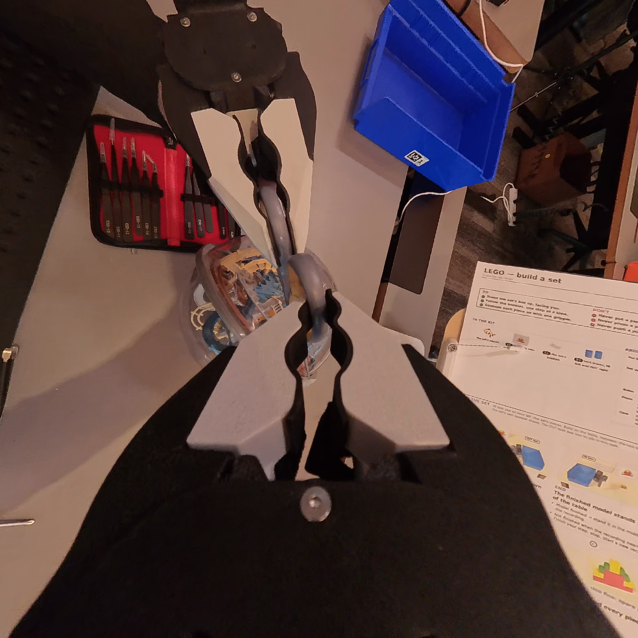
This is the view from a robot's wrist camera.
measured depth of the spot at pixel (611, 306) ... 35.6 centimetres
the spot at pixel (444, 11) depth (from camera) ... 45.7 centimetres
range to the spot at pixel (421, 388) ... 7.8 centimetres
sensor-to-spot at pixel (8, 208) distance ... 30.2 centimetres
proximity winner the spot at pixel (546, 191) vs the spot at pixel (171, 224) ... the spot at pixel (171, 224)
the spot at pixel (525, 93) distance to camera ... 192.6 centimetres
